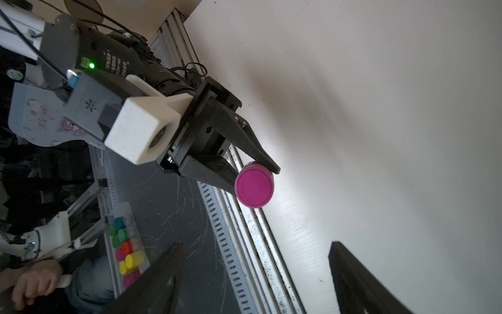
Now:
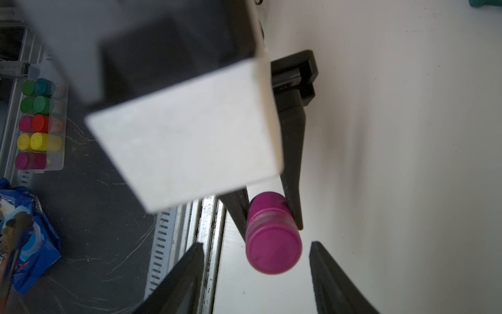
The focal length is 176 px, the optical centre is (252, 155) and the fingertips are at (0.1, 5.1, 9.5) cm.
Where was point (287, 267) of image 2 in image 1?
[268, 196]
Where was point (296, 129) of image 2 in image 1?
[223, 114]
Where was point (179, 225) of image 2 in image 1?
[242, 257]
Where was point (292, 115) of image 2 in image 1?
[215, 110]
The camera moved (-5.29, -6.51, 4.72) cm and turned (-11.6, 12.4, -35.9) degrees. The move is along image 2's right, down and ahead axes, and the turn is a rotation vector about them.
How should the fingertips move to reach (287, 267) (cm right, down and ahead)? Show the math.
Match in image 1: (268, 196)
Lens distortion: small
Corrected for the turn = (268, 196) rotated by (11.6, -12.4, 35.9) degrees = (216, 152)
Shift in y = 152 - 267 = -115 px
Pixels from centre = 152 - 155 = -3 px
Depth = (focal length * move down - pixels from centre * move ahead) / shift = (176 * (-6.51) - (-3) * 4.72) / (-115) = (-1145.76 - (-14.16)) / (-115) = -1131.6 / (-115) = 9.8 cm
Right of the camera ≈ 2.0 cm
Down from the camera ≈ 5.8 cm
Offset = (right, down, depth) - fingertips = (2.0, 5.8, 9.8) - (0.1, 5.1, 9.5) = (1.9, 0.7, 0.3) cm
Between the fingers? yes
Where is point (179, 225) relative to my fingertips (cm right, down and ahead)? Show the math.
Match in image 1: (242, 257)
Lens distortion: small
Corrected for the turn = (242, 257) rotated by (11.6, -12.4, 35.9) degrees = (160, 185)
Shift in y = 185 - 225 = -40 px
Pixels from centre = 185 - 155 = 30 px
Depth = (focal length * move down - pixels from centre * move ahead) / shift = (176 * (-6.51) - 30 * 4.72) / (-40) = (-1145.76 - 141.6) / (-40) = -1287.36 / (-40) = 32.2 cm
Right of the camera ≈ -13.3 cm
Down from the camera ≈ 12.0 cm
Offset = (right, down, depth) - fingertips = (-13.3, 12.0, 32.2) - (0.1, 5.1, 9.5) = (-13.4, 6.9, 22.7) cm
Between the fingers? no
